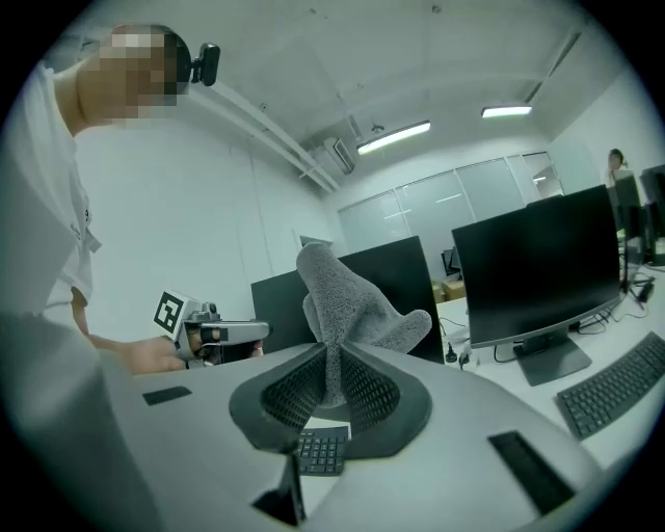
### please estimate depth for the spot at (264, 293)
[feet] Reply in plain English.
Along the camera's viewing axis, the spot at (264, 293) is 1.6 feet out.

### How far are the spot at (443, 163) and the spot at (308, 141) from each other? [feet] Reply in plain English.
The distance separating the spot at (443, 163) and the spot at (308, 141) is roughly 8.0 feet.

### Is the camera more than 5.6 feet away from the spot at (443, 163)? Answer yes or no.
yes

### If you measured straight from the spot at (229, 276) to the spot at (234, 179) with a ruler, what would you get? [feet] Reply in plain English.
The distance of the spot at (229, 276) from the spot at (234, 179) is about 3.3 feet.

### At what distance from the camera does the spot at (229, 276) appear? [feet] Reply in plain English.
The estimated depth of the spot at (229, 276) from the camera is 3.6 feet.

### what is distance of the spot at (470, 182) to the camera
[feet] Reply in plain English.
From the lens, the spot at (470, 182) is about 6.7 feet away.

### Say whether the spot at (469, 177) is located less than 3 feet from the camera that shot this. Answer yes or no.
no

